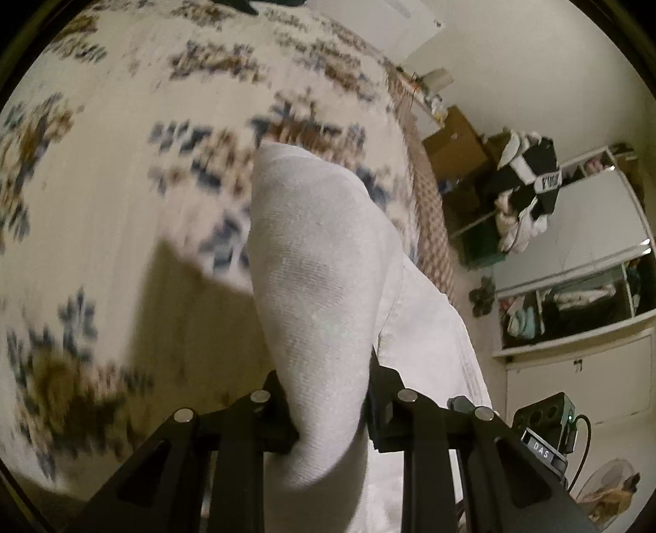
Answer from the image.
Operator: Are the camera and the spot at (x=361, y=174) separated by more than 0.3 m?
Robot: Yes.
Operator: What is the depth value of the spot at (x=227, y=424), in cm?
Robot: Approximately 6.0 cm.
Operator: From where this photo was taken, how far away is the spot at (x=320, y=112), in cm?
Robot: Approximately 45.2 cm.
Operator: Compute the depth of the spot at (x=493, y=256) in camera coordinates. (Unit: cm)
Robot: Approximately 179.9 cm.
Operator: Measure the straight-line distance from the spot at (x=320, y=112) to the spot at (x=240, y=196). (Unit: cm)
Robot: Approximately 28.7 cm.
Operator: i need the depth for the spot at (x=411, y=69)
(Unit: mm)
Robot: Approximately 1287 mm.
